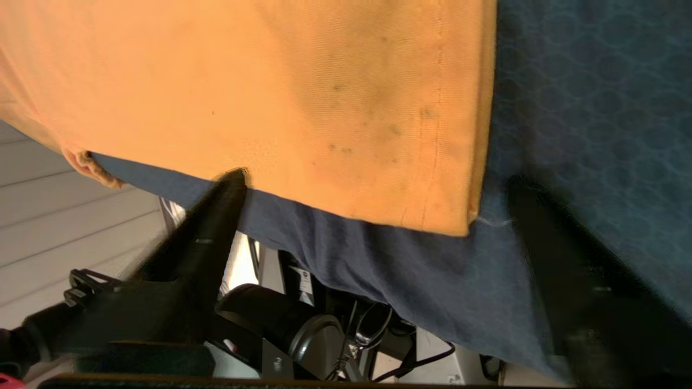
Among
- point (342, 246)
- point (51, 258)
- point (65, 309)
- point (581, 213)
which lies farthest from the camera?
point (51, 258)

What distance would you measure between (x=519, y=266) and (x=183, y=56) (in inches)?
7.46

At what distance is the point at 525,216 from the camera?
3.95 inches

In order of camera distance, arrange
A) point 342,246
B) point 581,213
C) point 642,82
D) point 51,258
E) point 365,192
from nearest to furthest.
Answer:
point 642,82
point 581,213
point 365,192
point 342,246
point 51,258

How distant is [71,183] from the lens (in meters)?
1.18

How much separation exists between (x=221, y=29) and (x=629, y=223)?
172 mm

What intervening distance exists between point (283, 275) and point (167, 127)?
582 mm

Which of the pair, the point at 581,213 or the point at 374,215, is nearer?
the point at 581,213

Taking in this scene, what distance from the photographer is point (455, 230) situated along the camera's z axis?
0.13 m

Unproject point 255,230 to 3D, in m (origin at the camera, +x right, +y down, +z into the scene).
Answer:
(-0.064, 0.024, 0.241)

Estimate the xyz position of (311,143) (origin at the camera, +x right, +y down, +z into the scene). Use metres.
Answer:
(-0.016, -0.022, 0.147)

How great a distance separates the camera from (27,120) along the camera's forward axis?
0.38m

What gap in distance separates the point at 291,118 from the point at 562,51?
10.0 centimetres

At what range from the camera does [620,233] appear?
0.11 metres

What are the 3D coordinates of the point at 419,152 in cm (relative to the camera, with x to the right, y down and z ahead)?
(2.5, -1.5, 12.1)

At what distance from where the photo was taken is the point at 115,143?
0.29 meters

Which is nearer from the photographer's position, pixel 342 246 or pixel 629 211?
pixel 629 211

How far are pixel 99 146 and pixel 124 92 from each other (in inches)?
4.04

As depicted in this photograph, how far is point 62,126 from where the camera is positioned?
13.00 inches

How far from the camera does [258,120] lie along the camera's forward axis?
0.543 ft

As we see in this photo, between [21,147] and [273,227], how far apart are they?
1.28 meters

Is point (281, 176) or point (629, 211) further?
point (281, 176)

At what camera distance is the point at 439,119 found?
11.3 centimetres
